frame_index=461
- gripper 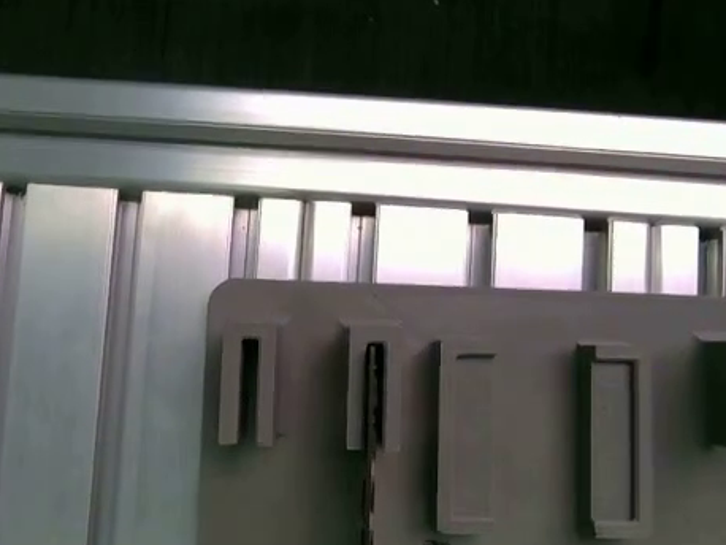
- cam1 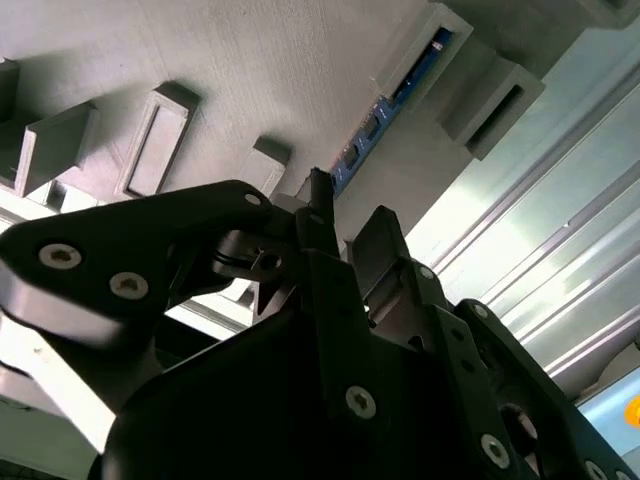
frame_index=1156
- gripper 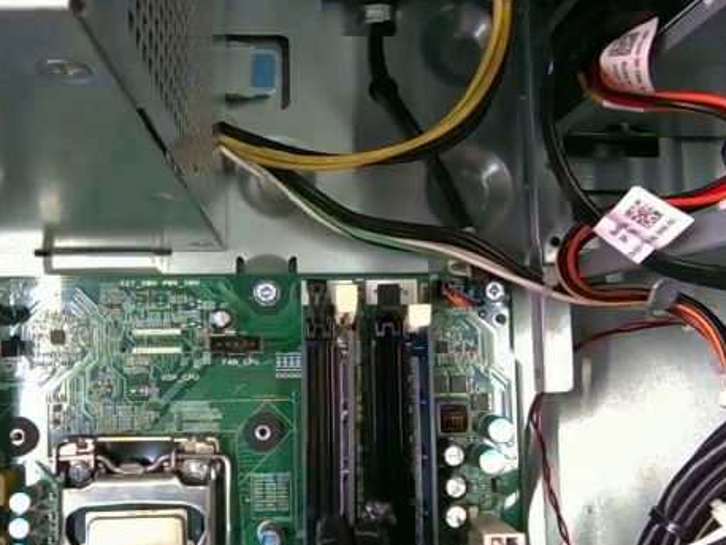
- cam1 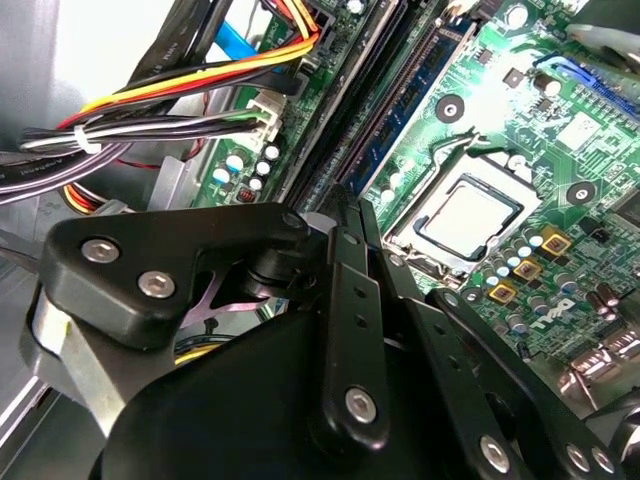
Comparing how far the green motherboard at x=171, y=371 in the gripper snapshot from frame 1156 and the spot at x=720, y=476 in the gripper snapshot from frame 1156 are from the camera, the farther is the green motherboard at x=171, y=371 in the gripper snapshot from frame 1156.
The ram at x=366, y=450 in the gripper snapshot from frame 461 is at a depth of 18.0 centimeters.
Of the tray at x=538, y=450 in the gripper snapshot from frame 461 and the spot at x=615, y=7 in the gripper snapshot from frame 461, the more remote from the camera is the spot at x=615, y=7 in the gripper snapshot from frame 461.
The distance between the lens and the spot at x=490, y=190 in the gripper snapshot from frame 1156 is 22.1 centimeters.
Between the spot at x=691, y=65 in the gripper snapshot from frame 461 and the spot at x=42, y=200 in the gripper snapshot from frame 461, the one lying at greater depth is the spot at x=691, y=65 in the gripper snapshot from frame 461.
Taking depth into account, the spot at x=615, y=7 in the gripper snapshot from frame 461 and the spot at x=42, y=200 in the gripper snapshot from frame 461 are 115.2 centimeters apart.
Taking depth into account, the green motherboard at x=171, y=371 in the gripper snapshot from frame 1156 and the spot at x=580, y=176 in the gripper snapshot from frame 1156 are 15.0 centimeters apart.
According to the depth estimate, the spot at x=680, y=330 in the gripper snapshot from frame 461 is 21.4 centimeters from the camera.
